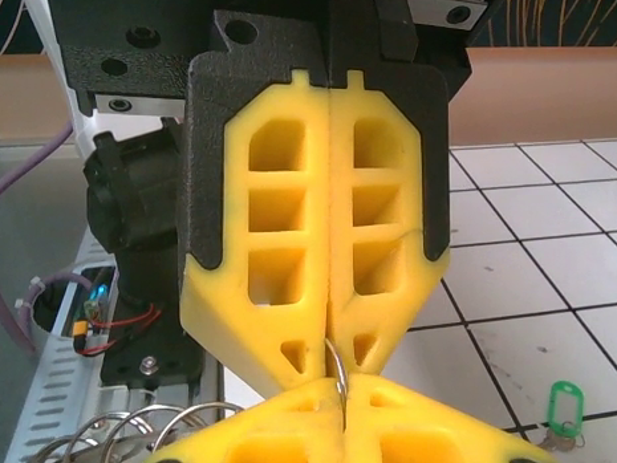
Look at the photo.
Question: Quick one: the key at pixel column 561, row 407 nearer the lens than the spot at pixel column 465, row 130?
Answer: yes

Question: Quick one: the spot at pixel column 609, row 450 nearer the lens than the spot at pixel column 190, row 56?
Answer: no

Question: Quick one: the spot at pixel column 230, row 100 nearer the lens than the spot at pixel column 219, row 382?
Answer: yes

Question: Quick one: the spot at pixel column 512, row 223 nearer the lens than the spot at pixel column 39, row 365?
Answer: no

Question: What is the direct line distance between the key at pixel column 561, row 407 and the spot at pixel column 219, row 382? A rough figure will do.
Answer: 25 centimetres

